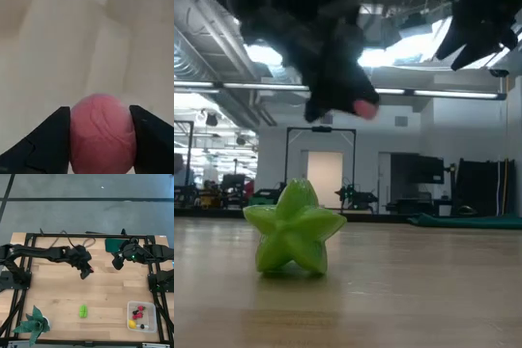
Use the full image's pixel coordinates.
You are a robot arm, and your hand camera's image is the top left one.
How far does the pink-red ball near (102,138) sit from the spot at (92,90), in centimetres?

21.0

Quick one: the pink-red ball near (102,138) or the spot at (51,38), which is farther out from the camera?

spot at (51,38)

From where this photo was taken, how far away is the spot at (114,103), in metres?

0.106

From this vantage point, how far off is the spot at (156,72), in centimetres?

36.2

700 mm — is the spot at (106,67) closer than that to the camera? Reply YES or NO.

YES

